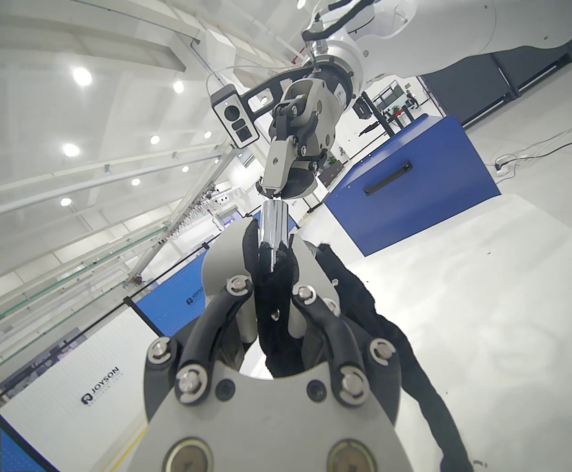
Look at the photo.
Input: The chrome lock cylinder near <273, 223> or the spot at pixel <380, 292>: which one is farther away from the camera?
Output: The spot at pixel <380, 292> is deeper.
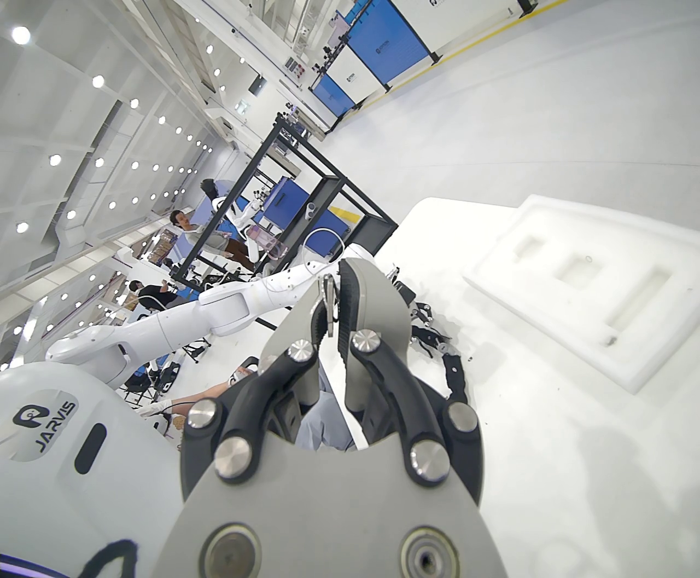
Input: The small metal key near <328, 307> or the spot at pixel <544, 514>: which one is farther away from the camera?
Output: The spot at pixel <544, 514> is deeper.
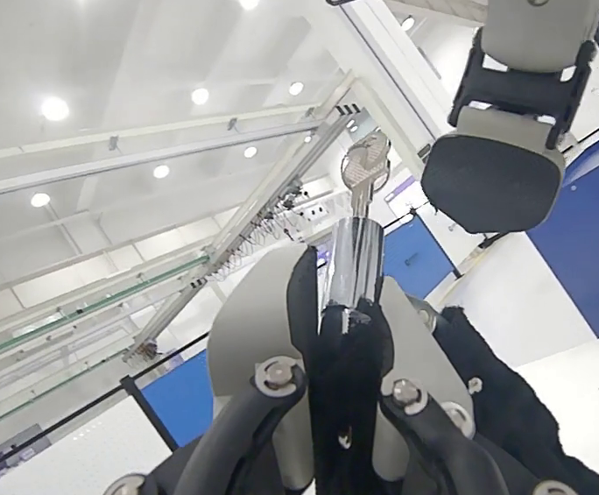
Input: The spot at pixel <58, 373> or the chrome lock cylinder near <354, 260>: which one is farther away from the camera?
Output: The spot at pixel <58, 373> is deeper.
